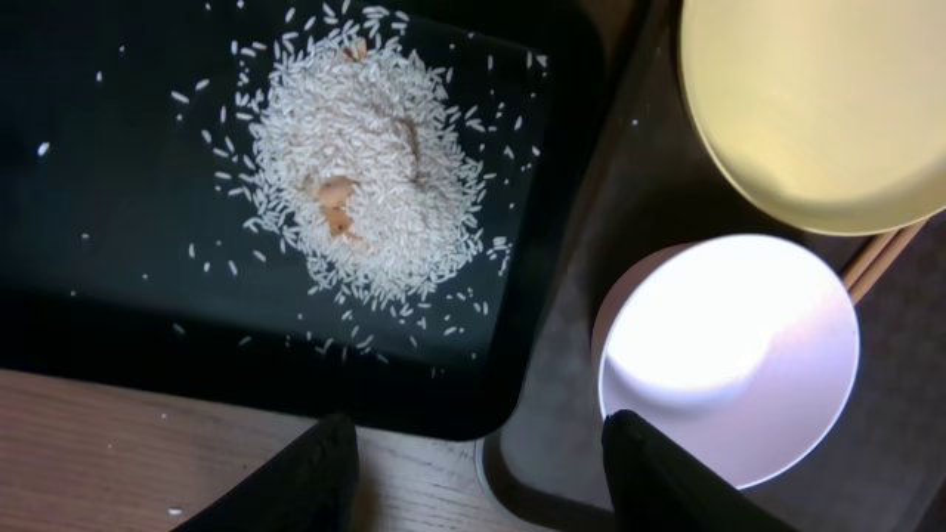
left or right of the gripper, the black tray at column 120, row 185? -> Left.
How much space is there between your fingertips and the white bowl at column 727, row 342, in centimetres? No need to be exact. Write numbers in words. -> Twenty-one centimetres.
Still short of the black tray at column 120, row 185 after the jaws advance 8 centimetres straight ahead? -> Yes.
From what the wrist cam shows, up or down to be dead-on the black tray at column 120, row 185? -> Up.
